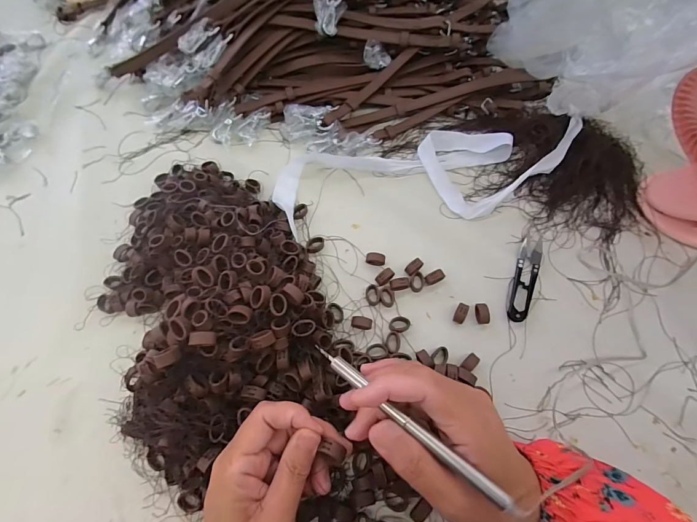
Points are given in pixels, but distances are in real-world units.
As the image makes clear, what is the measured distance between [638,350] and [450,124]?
0.328m

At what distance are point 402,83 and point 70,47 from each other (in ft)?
1.691

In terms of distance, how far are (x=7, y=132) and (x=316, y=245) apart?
441 millimetres

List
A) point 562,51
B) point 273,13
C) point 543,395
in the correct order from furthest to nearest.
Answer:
point 273,13
point 562,51
point 543,395

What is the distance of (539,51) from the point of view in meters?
0.378

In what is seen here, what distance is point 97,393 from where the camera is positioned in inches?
13.03

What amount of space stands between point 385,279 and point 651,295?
272 millimetres

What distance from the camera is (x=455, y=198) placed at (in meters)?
0.397

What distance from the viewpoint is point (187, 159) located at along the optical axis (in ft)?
1.442

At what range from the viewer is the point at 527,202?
40.2 cm

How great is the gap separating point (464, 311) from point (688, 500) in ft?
0.747

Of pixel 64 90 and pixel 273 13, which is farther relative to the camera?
pixel 64 90

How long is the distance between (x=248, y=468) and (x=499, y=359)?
24.6 centimetres

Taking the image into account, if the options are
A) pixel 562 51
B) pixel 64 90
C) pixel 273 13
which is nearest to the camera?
pixel 562 51

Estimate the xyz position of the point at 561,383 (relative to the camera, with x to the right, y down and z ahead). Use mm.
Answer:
(202, 116, 323)

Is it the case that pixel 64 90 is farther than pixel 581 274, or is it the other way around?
pixel 64 90

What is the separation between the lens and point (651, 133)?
0.427 metres

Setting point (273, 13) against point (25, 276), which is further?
point (273, 13)

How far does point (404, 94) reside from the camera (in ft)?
1.530

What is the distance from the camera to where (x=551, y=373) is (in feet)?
1.078

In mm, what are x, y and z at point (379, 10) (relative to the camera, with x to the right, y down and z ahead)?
(42, -341, 465)

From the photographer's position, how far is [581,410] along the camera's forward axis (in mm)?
313

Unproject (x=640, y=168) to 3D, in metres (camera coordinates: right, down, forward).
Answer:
(0.347, -0.110, 0.405)
